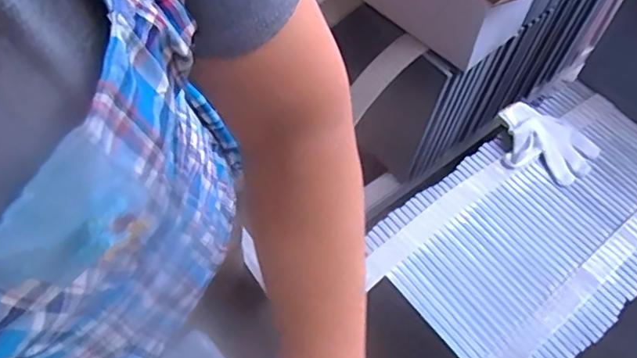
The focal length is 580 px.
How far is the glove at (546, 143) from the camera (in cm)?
90.7
